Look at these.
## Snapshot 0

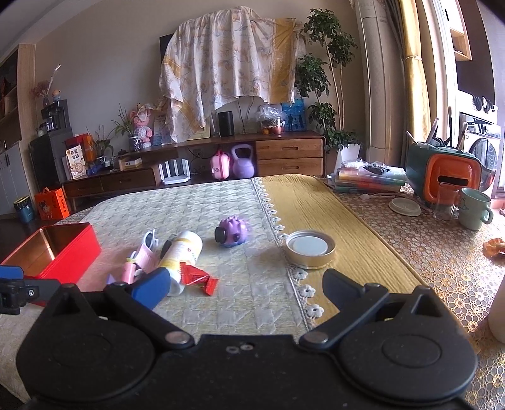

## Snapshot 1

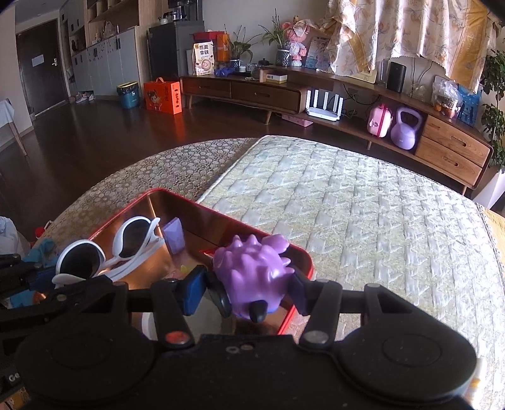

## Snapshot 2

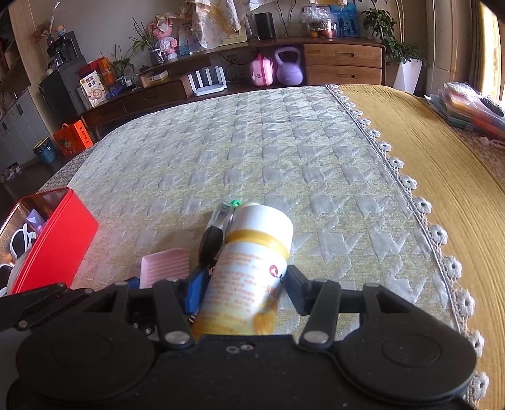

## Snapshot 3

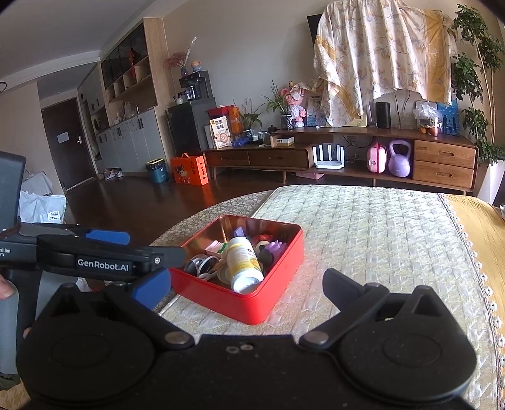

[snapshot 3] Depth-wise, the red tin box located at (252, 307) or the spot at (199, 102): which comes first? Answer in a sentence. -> Depth-wise, of the red tin box located at (252, 307) and the spot at (199, 102), the nearer is the red tin box located at (252, 307).
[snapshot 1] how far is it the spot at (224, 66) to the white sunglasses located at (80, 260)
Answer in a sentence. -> The spot at (224, 66) and the white sunglasses located at (80, 260) sit about 2.13 metres from each other.
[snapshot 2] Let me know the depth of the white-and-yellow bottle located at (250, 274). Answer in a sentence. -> The white-and-yellow bottle located at (250, 274) has a depth from the camera of 0.11 metres.
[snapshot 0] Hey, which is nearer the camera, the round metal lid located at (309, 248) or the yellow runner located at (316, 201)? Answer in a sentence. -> Between the yellow runner located at (316, 201) and the round metal lid located at (309, 248), the nearer to the camera turns out to be the round metal lid.
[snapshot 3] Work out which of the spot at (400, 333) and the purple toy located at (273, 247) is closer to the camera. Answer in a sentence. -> Of the spot at (400, 333) and the purple toy located at (273, 247), nearest the camera position is the spot at (400, 333).
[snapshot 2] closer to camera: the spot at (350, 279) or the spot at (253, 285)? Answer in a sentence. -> In the depth comparison of the spot at (350, 279) and the spot at (253, 285), the closer one is the spot at (253, 285).
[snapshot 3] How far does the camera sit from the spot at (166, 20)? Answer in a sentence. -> Judging by eye, the spot at (166, 20) is 2.21 metres from the camera.
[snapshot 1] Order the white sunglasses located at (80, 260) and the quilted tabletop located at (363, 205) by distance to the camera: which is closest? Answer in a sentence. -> Of the white sunglasses located at (80, 260) and the quilted tabletop located at (363, 205), the shallower in depth is the white sunglasses.
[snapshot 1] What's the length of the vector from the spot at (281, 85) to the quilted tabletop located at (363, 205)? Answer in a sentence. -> The direct distance between the spot at (281, 85) and the quilted tabletop located at (363, 205) works out to 1.44 metres.
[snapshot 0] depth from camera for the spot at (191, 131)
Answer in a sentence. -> Seen from the camera, the spot at (191, 131) lies at a depth of 1.87 metres.
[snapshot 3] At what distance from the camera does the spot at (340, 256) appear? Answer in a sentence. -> In camera coordinates, the spot at (340, 256) has a depth of 0.40 metres.
